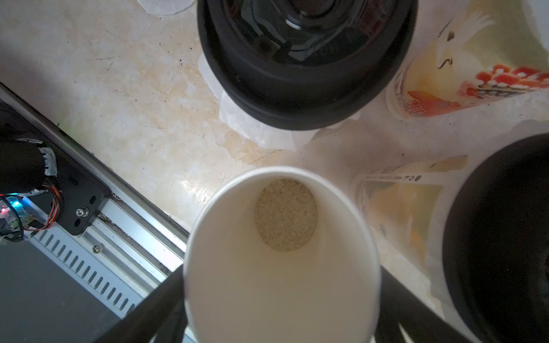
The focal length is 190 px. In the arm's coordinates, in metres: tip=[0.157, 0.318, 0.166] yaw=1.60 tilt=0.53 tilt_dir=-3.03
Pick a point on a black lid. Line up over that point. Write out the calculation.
Black lid: pixel (496, 232)
Going straight down, the gripper lands at: (283, 219)
Gap right in the image ≈ 0.081 m
Gap up in the image ≈ 0.028 m, after correcting for the viewing angle (in raw pixels, the point is below the landing spot)
Image right, in the arm's axes = (cos(yaw), sin(yaw)) = (cos(1.60), sin(1.60)) = (-0.029, 1.000)
Image up, in the arm's axes = (-sin(yaw), cos(yaw)) = (-1.000, -0.029)
Move = gap right · image right + gap up · image up = 0.081 · (-0.029, 1.000) + 0.028 · (-1.000, -0.029) = (-0.030, 0.080) m
Goal = tip + move = (0.157, 0.318) + (-0.030, 0.080) = (0.127, 0.398) m
Length of the move = √((-0.030)² + 0.080²) = 0.085 m
Lined up before the move (within 0.02 m)? 0.085 ≥ 0.02, so no
